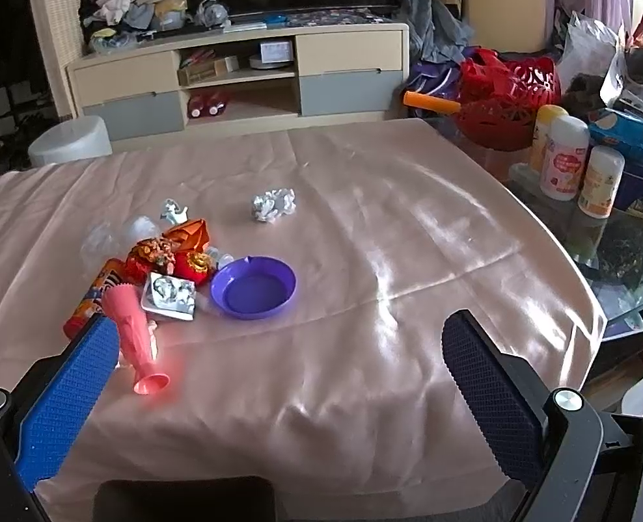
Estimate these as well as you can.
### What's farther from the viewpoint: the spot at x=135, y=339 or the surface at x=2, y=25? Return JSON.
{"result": "surface at x=2, y=25"}

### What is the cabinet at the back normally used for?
Storing things

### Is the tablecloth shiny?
Yes, it is shiny

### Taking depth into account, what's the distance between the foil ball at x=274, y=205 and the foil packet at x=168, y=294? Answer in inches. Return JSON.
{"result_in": 7.1}

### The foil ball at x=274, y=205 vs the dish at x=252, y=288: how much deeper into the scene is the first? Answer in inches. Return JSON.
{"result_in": 3.2}

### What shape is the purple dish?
It is round and shallow.

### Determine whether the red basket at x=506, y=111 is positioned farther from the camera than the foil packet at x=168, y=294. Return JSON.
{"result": true}

